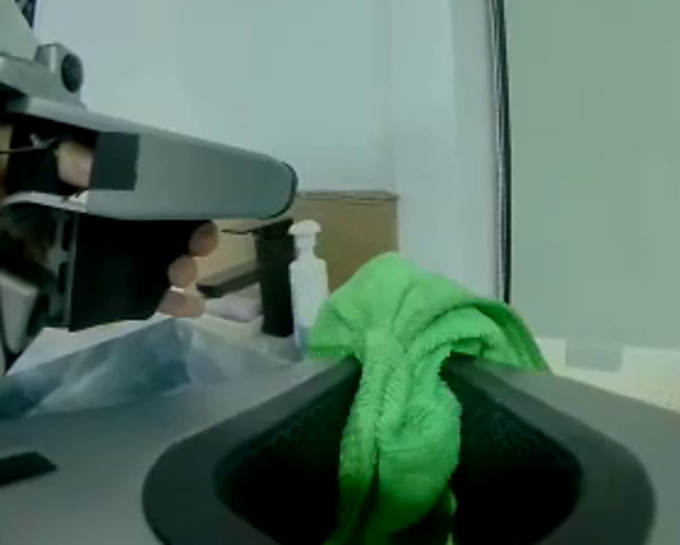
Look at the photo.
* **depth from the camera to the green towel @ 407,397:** 10.2 cm
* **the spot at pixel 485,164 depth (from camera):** 54.2 cm
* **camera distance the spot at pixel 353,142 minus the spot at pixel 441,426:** 45.2 cm
